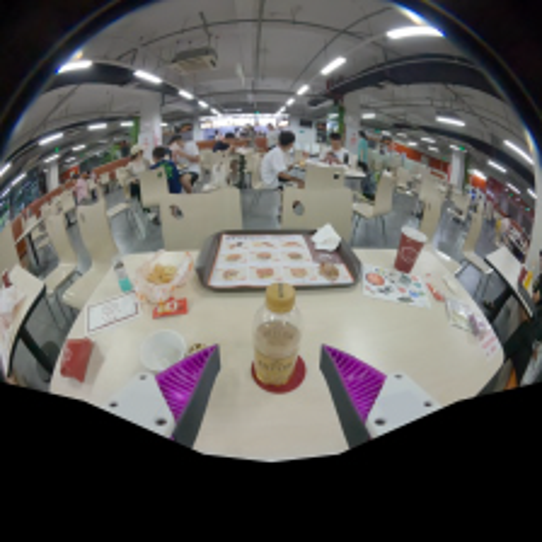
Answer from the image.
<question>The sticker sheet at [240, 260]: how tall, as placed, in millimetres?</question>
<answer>15 mm</answer>
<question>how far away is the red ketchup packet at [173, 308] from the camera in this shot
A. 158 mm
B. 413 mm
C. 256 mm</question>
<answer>B.</answer>
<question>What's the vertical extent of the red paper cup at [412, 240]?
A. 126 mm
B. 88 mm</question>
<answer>A.</answer>
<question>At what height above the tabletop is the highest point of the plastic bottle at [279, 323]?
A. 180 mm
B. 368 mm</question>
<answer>A.</answer>
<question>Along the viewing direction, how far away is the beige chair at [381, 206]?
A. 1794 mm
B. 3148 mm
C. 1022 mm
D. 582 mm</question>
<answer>A.</answer>
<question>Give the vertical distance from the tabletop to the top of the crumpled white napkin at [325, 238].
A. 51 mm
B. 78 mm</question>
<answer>A.</answer>
